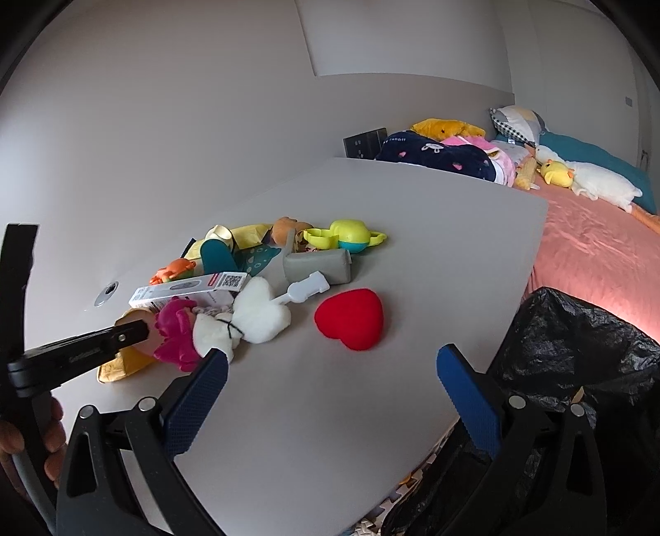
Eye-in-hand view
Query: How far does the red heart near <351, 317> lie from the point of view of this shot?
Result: Roughly 16.1 centimetres.
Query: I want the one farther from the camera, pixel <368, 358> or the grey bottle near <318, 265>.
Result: The grey bottle near <318, 265>.
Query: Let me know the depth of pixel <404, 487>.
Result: Roughly 9.6 centimetres.
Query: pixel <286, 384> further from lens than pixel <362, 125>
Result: No.
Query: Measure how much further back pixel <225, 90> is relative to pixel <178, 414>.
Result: Roughly 28.9 centimetres.
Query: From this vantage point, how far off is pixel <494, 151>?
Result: Roughly 63.6 centimetres.
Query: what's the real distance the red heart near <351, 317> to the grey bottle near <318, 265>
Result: Roughly 6.0 centimetres.
